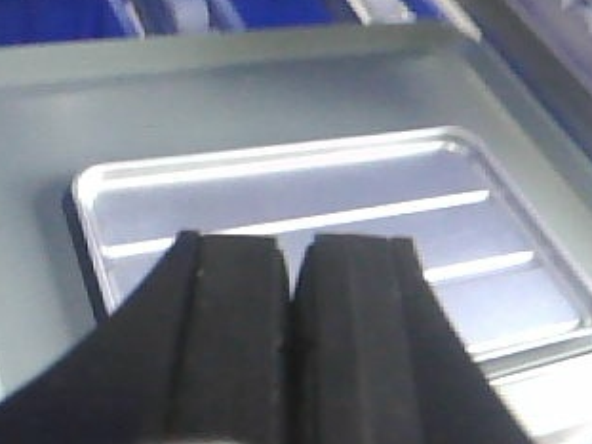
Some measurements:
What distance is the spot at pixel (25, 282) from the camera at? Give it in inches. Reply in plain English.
From the lens, the spot at pixel (25, 282) is about 15.5 in away.
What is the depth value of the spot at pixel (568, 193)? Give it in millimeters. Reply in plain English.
The camera is separated from the spot at pixel (568, 193) by 541 mm.
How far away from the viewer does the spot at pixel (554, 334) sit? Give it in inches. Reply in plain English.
Relative to the camera, the spot at pixel (554, 334) sits at a depth of 18.1 in.
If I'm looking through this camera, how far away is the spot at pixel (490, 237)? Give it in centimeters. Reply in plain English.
In this image, the depth of the spot at pixel (490, 237) is roughly 49.8 cm.
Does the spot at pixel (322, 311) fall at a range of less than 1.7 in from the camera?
No
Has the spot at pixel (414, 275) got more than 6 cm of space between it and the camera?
Yes
